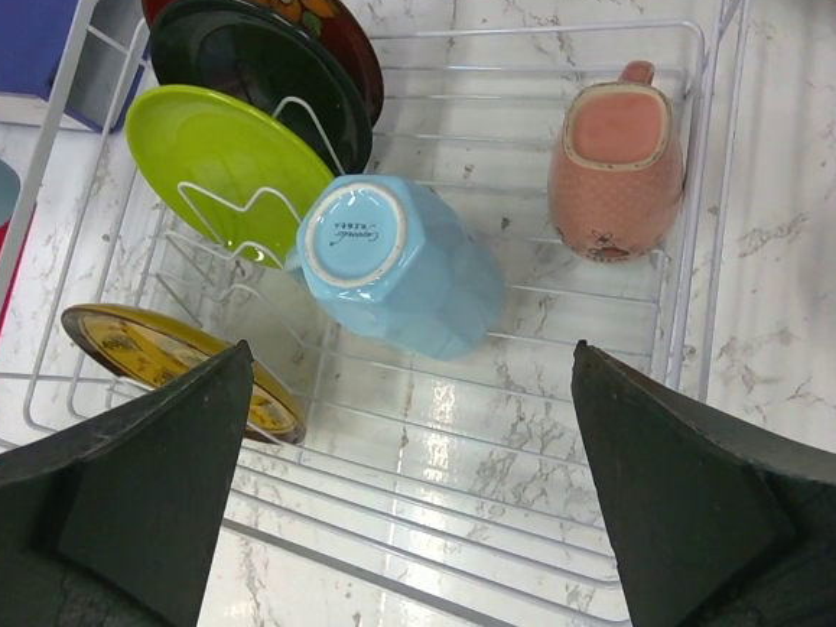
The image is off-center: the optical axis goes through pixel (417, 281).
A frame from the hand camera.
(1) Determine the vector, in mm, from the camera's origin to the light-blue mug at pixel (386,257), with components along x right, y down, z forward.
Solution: [-13, -10, 232]
